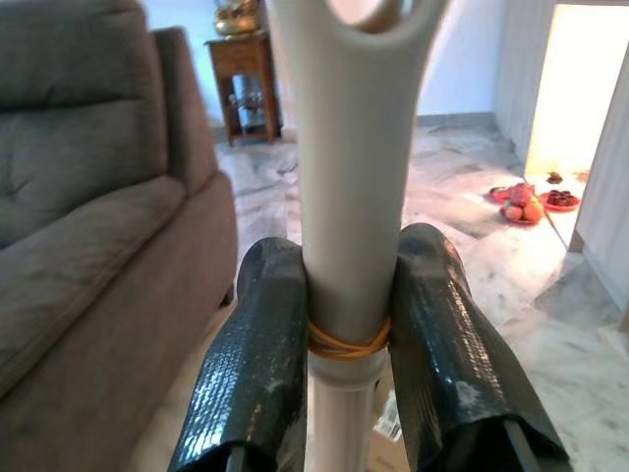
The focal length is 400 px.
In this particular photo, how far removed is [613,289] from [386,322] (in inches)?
50.39

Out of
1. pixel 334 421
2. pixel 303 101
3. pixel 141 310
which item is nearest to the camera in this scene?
pixel 303 101

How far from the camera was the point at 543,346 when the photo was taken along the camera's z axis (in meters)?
1.028

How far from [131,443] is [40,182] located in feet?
1.899

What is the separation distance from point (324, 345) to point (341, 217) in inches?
1.22

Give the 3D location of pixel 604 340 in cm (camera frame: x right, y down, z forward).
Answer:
(73.5, 27.7, 102.2)

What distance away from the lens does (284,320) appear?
6.6cm

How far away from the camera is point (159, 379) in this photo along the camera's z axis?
85.9 centimetres

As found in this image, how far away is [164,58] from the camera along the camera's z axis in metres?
0.915

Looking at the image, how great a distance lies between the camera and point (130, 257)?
2.559 ft

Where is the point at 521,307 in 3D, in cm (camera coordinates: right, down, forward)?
(59.1, 21.6, 116.0)

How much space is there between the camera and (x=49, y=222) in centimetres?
86.5

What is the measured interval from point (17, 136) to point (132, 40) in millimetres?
325

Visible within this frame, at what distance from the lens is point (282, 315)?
0.067 meters

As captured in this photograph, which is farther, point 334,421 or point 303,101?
point 334,421

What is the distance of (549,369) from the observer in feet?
3.171

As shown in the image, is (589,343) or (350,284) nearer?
(350,284)

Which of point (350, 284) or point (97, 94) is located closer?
point (350, 284)

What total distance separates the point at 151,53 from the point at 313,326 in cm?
94.4

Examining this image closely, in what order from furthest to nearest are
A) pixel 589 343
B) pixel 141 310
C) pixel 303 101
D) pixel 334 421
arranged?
pixel 589 343
pixel 141 310
pixel 334 421
pixel 303 101

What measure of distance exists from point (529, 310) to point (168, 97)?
1.110m

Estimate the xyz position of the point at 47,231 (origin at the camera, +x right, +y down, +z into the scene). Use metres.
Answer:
(-0.517, -0.002, 0.767)

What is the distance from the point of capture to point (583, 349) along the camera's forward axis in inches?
39.70
